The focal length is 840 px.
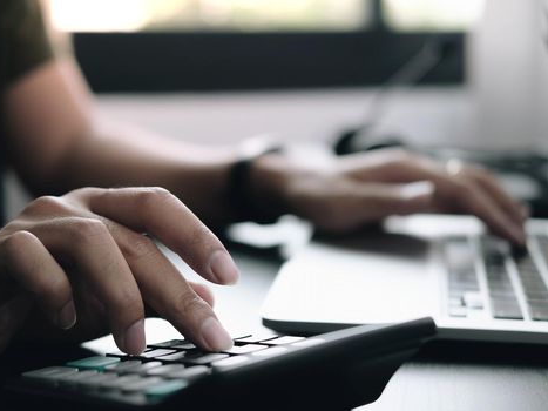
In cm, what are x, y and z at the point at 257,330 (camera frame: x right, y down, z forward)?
(-1, 8, 53)

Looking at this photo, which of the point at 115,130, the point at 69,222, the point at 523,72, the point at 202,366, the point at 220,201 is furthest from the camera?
the point at 523,72

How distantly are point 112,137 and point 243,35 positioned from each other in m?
0.61

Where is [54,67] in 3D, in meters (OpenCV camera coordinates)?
(-0.29, -0.18, 1.11)

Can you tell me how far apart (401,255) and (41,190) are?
58 cm

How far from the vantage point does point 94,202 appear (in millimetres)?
521

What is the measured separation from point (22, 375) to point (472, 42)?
4.02 ft

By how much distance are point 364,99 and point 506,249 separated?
2.76 ft

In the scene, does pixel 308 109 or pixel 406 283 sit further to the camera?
pixel 308 109

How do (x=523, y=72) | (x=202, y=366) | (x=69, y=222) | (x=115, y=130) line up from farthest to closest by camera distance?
(x=523, y=72) → (x=115, y=130) → (x=69, y=222) → (x=202, y=366)

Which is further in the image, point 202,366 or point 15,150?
point 15,150

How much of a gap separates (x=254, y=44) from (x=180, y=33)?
5.7 inches

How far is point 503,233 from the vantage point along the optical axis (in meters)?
0.75

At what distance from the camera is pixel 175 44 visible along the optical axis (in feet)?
5.27

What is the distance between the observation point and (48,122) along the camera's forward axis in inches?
43.0

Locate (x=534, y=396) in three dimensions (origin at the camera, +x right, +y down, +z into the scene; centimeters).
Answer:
(13, 10, 42)

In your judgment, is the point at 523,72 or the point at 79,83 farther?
the point at 523,72

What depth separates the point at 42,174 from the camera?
3.57 feet

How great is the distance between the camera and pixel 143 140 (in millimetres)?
1063

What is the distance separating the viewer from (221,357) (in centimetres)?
39

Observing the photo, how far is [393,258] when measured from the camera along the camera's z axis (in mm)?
702

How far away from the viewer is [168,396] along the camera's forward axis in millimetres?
334

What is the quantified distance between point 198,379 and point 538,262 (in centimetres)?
40
